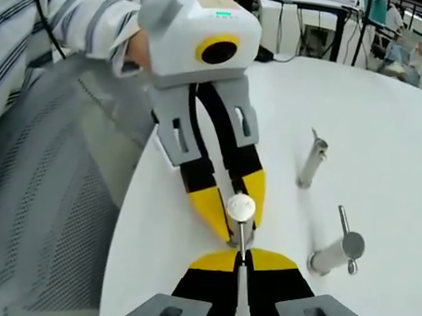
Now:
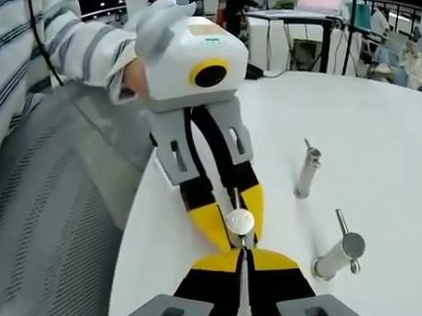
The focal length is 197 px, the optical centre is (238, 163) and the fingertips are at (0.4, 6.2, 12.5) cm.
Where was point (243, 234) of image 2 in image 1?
[242, 220]
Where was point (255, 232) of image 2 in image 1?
[254, 219]
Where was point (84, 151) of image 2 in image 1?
[84, 126]
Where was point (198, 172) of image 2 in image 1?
[200, 153]
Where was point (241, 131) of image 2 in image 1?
[248, 111]
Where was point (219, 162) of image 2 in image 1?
[222, 143]
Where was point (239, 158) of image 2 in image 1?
[244, 141]
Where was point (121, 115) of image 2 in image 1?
[123, 89]
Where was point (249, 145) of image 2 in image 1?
[255, 127]
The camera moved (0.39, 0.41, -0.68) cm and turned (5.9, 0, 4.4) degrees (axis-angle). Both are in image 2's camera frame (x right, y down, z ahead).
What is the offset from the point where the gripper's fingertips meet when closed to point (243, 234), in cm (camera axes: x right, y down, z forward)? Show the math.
Match in image 1: (242, 220)
Lens distortion: small
Corrected for the turn = (242, 220) rotated by (-5.9, 0, -4.4) degrees = (247, 242)
Parallax in y = 242 - 234 = 8 px, too small to triangulate
Estimated depth ~ 12.2 cm
Right of the camera ~ 0.3 cm
Down from the camera ~ 4.6 cm
From the fingertips = (right, down, depth) - fingertips = (0.3, 4.6, 12.2) - (0.4, 6.2, 12.5) = (-0.1, -1.6, -0.3) cm
Would closing now pinch that exact spot? maybe
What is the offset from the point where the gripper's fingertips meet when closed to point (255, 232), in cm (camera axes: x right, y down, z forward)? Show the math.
Match in image 1: (254, 219)
Lens distortion: small
Corrected for the turn = (254, 219) rotated by (-5.9, 0, -4.4) degrees = (260, 240)
Parallax in y = 240 - 232 = 8 px, too small to triangulate
Estimated depth ~ 15.6 cm
Right of the camera ~ 1.4 cm
Down from the camera ~ 5.7 cm
From the fingertips = (right, down, depth) - fingertips = (1.4, 5.7, 15.6) - (0.4, 6.2, 12.5) = (1.0, -0.5, 3.1) cm
Would closing now pinch that exact spot? no
